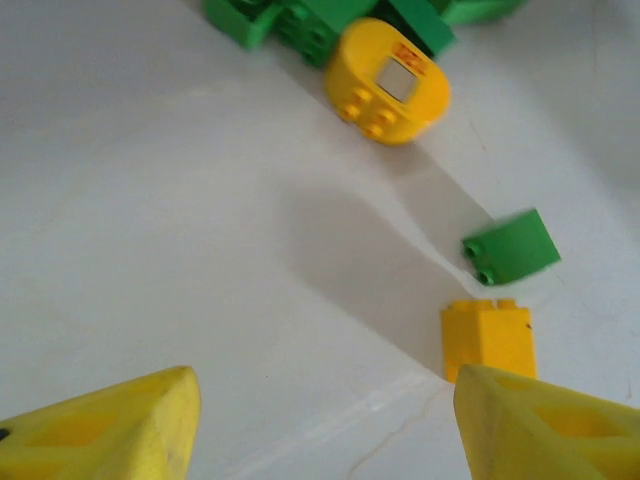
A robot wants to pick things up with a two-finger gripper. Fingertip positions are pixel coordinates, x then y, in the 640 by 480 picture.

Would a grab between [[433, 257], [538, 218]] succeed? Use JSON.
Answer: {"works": true}

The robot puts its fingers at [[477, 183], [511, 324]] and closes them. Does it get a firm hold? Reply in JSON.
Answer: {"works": false, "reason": "blocked"}

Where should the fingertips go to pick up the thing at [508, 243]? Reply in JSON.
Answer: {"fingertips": [[467, 192], [531, 308]]}

